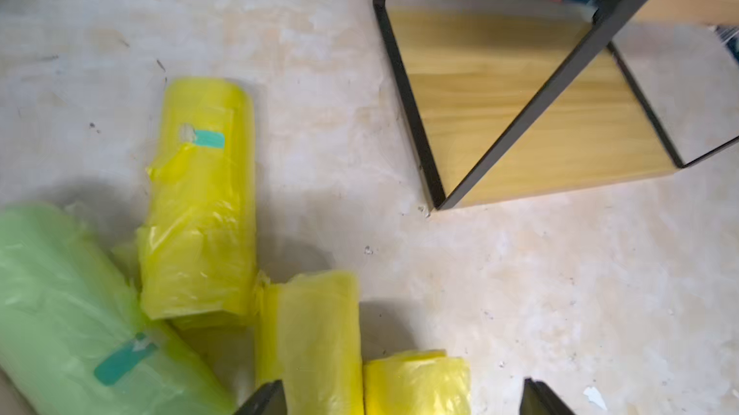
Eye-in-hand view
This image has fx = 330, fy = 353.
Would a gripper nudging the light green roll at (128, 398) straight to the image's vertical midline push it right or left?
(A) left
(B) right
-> B
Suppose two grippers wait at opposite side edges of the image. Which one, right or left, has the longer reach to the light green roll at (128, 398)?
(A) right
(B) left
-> A
